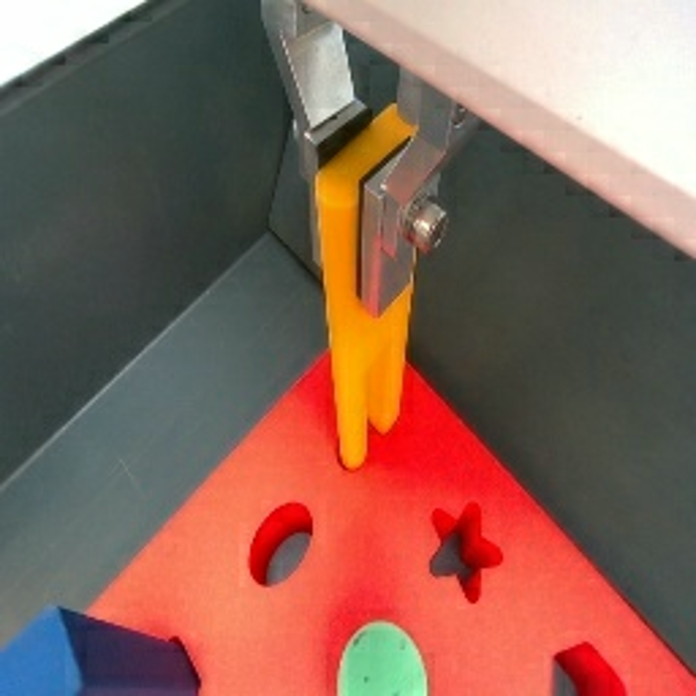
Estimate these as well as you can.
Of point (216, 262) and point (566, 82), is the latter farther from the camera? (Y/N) N
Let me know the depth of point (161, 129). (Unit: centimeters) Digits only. 28.1
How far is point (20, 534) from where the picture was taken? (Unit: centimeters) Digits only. 27.4
